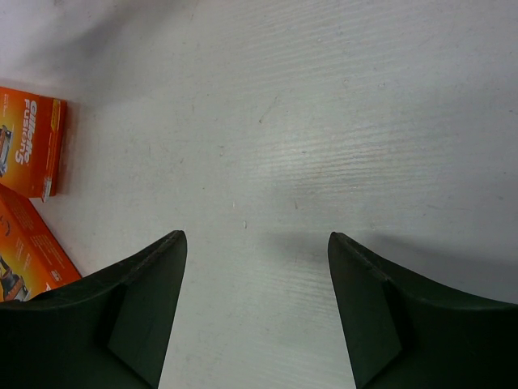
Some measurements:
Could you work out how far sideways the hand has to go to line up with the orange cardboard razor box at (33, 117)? left by 20.8 cm
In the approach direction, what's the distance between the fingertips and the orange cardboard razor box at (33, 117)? 16.4 cm
